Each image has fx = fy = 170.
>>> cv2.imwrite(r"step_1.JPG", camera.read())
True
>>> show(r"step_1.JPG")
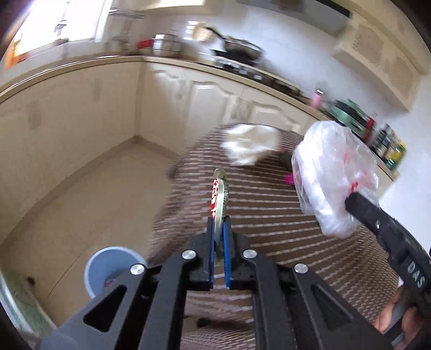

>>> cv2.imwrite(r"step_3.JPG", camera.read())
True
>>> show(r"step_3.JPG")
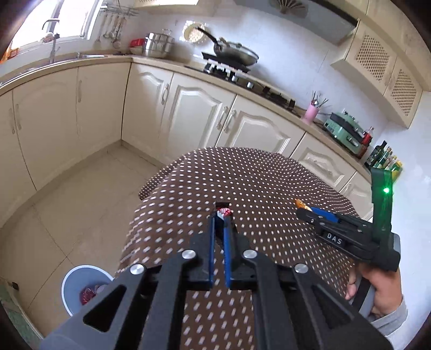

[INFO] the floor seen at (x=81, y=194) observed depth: 80.9 cm
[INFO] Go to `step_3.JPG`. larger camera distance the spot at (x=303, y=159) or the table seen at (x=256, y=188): the spot at (x=303, y=159)
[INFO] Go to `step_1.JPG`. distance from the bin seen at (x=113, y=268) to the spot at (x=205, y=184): 63.8 cm
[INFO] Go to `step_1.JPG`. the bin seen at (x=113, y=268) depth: 52.1 cm
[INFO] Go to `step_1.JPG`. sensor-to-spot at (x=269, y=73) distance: 85.2 cm
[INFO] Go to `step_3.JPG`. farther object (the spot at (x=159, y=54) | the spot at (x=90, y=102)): the spot at (x=159, y=54)
